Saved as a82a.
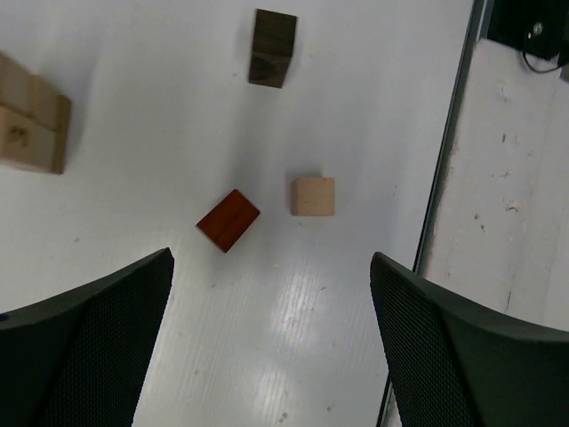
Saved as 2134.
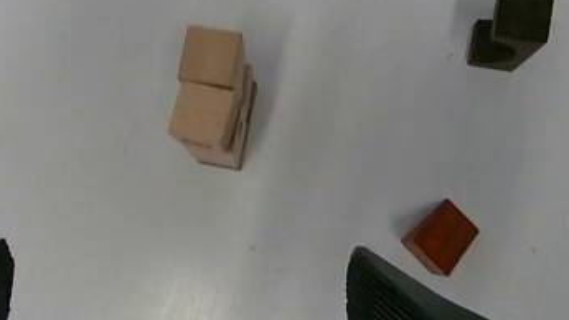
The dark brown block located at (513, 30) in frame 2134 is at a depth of 37 cm.
